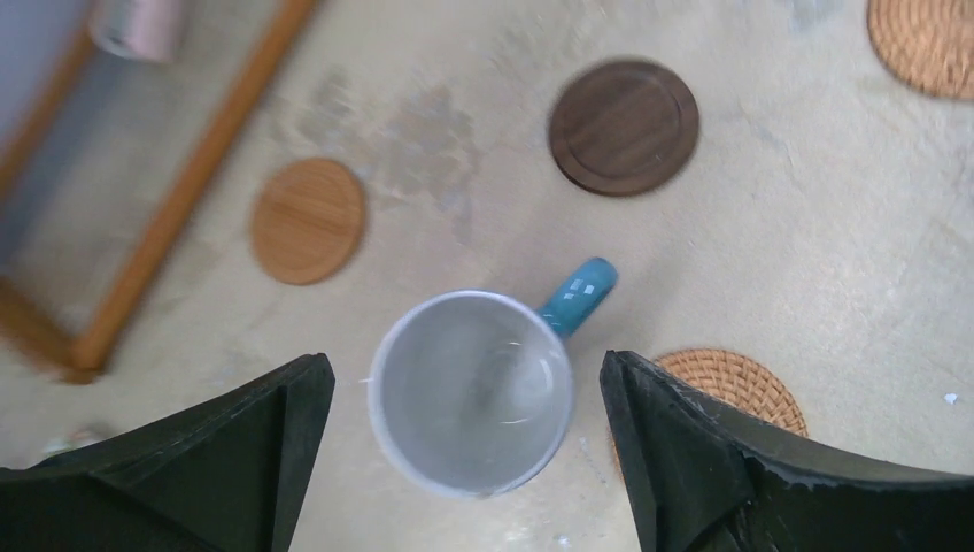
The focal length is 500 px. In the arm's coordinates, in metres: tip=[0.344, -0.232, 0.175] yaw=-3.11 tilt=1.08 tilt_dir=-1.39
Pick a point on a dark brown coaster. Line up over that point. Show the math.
Dark brown coaster: pixel (624, 127)
Spot straight below the gripper: (546, 380)
Gap right in the image ≈ 0.053 m
Gap up in the image ≈ 0.150 m
Image right, in the arm's axes = (cos(yaw), sin(yaw)) = (cos(-3.11), sin(-3.11)) = (-1.000, -0.032)
Image up, in the arm's axes = (-sin(yaw), cos(yaw)) = (0.032, -1.000)
Move = gap right × image right + gap up × image up = 0.053 × (-1.000, -0.032) + 0.150 × (0.032, -1.000) = (-0.048, -0.152) m
Target = tip + move = (0.344, -0.232) + (-0.048, -0.152) = (0.296, -0.384) m
Distance to move = √((-0.048)² + (-0.152)²) = 0.159 m
Lined up before moving (within 0.02 m)? 0.159 ≥ 0.02, so no
